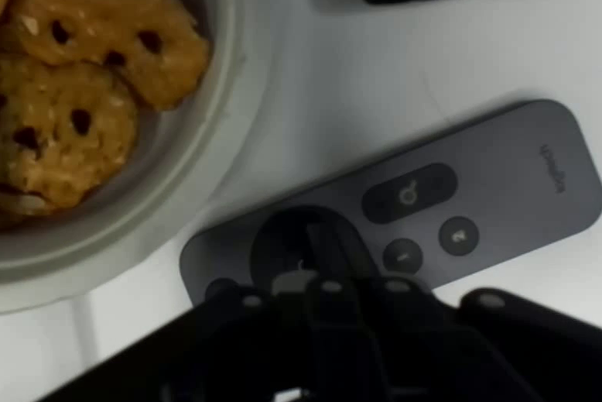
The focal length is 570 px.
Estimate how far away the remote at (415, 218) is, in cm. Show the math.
Actual span ~ 14.1 cm
Edges: (193, 304), (589, 151)
Span in pixels = sqrt((589 - 193)**2 + (304 - 151)**2) = 425 px
Depth = focal length * actual span / span in pixels = 570 * 14.1 / 425 = 18.9 cm
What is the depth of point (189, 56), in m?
0.159
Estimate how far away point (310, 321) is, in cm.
10.9
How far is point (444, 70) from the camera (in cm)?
19.3
